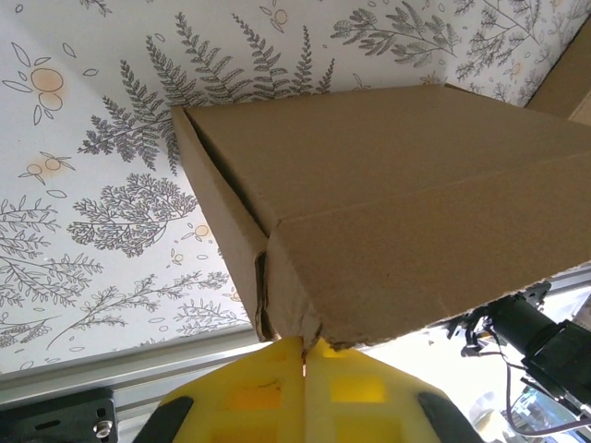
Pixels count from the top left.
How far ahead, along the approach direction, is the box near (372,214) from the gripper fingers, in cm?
Still 3.0 cm.
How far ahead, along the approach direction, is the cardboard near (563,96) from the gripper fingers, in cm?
Still 25.6 cm.
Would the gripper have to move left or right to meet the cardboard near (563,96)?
Going by the photo, right.
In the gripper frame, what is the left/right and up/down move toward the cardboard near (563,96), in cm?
Move the gripper 22.7 cm to the right and 3.5 cm up.
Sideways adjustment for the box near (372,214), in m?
Maybe 0.021 m to the right.
